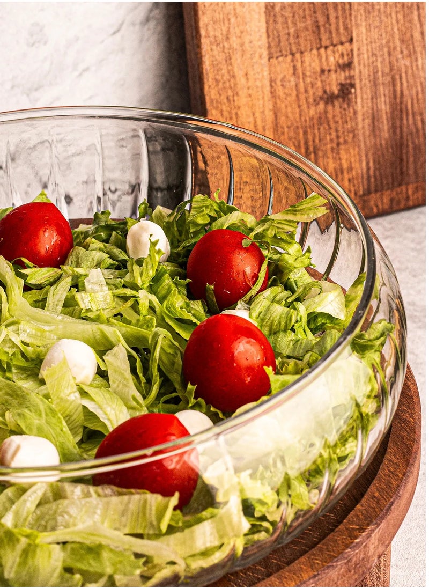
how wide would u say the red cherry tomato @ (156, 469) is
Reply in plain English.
For the red cherry tomato @ (156, 469), the width is 2.7 cm.

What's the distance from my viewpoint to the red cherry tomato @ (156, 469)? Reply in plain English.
The estimated depth of the red cherry tomato @ (156, 469) from the camera is 27.3 cm.

